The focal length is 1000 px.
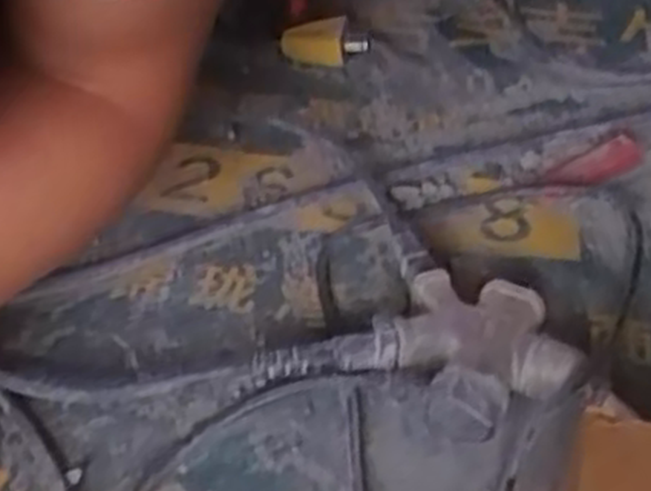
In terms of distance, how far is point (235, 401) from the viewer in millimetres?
488

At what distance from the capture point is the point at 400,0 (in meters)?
0.76

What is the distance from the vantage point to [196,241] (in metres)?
0.57

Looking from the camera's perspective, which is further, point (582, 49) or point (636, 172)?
point (582, 49)

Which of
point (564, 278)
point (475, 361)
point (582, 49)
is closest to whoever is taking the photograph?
point (475, 361)

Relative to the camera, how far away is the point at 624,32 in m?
0.72

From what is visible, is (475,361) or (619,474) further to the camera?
(475,361)

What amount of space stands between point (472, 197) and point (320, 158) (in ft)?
0.32

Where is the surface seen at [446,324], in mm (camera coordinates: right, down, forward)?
(59, 39, 491)

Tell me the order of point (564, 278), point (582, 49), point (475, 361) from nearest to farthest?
point (475, 361)
point (564, 278)
point (582, 49)

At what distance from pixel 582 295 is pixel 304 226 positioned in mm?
163

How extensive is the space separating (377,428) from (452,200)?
0.17m

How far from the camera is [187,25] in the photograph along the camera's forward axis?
1.202 ft

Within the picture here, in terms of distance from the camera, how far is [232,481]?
456mm

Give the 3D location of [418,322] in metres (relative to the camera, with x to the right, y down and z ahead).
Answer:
(0.045, 0.037, 0.481)

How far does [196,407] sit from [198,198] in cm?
15.4

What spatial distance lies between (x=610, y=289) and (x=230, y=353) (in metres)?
0.21

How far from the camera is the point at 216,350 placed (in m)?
0.51

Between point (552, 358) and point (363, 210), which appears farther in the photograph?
point (363, 210)

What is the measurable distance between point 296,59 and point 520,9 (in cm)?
18.4

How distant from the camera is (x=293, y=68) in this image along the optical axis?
0.69 m

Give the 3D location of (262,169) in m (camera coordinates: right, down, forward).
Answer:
(-0.039, -0.047, 0.621)

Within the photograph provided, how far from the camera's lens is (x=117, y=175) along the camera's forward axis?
381 mm
